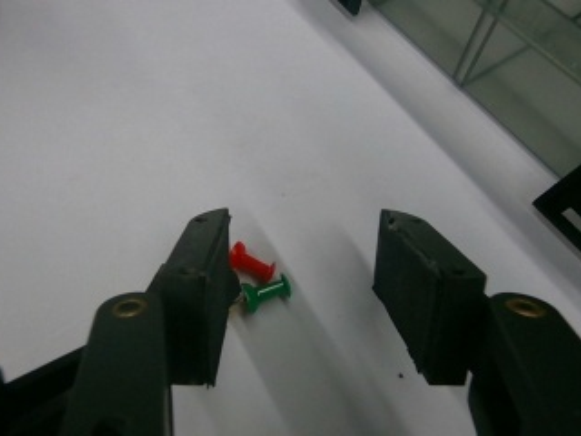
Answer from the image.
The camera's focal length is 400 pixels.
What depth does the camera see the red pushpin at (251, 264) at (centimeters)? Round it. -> 12cm.
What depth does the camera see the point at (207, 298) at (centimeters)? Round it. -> 7cm.
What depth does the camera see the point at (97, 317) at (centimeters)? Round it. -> 6cm.
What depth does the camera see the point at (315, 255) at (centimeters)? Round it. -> 12cm.
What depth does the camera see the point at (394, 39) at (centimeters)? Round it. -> 15cm.
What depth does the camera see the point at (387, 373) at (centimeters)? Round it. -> 11cm.
